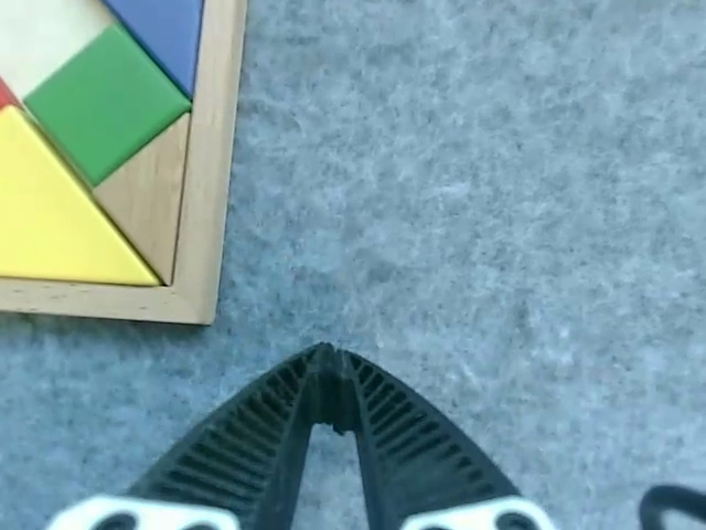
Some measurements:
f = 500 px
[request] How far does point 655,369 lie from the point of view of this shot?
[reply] About 132 millimetres.
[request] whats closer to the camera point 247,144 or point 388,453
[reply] Point 388,453.
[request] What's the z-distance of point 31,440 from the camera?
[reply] About 136 millimetres.
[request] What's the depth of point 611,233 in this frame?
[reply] About 137 millimetres.
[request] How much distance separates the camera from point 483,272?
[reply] About 137 millimetres.
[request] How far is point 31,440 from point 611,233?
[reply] About 168 millimetres.
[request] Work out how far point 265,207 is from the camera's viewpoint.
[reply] About 142 millimetres.
